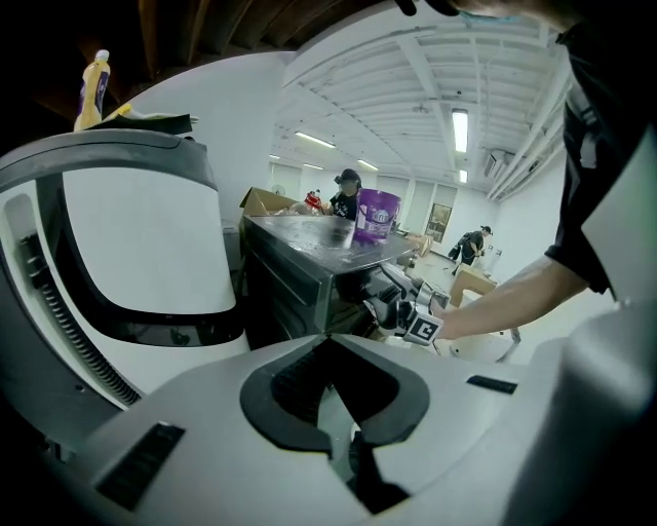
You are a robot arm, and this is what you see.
distance from camera to point column 440, row 242?
Answer:
14.6 feet, roughly.
Looking at this photo, what's the depth of point column 199, row 222?
Answer:
Its depth is about 0.7 feet.
Please compute the straight-line distance between point column 199, row 222 and point column 453, row 177.
Answer:
I get 18.5 feet.
Give me the range from the camera to point column 254, row 196.
Answer:
3.4 feet, roughly.
Going by depth from the camera, is point column 455, row 238 the nearer one relative to point column 299, row 203?
Answer:
no
